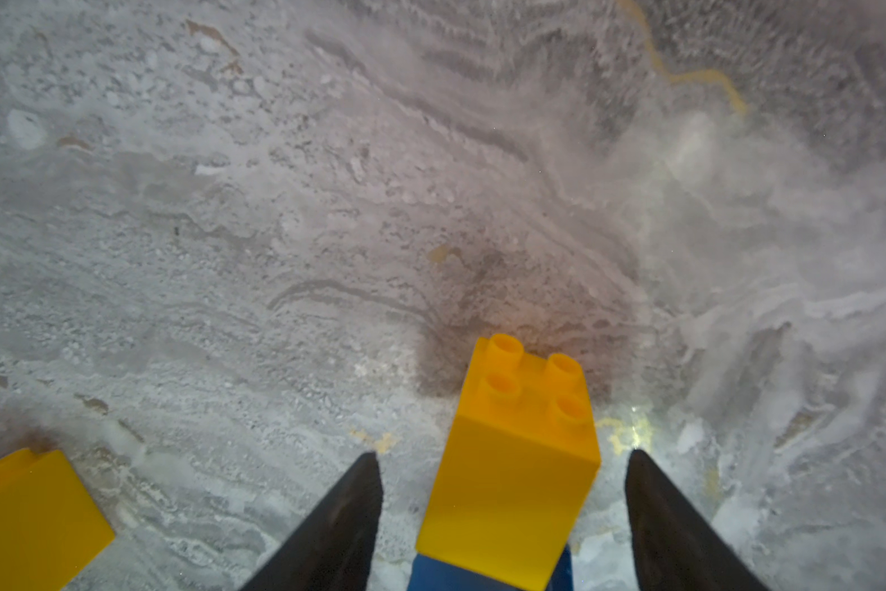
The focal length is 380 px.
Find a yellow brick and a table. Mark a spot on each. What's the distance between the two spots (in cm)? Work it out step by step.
Yellow brick: at (518, 472), depth ~ 8.0 cm
Table: at (248, 219), depth ~ 10.5 cm
Offset in the image plane ~ 9.0 cm
Depth offset = 10.5 - 8.0 = 2.5 cm
Distance = sqrt(offset in the image plane**2 + depth offset**2) = sqrt(9.0**2 + 2.5**2) = 9.3 cm
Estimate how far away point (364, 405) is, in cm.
11.7
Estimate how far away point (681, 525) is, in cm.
6.9
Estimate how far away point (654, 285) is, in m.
0.10
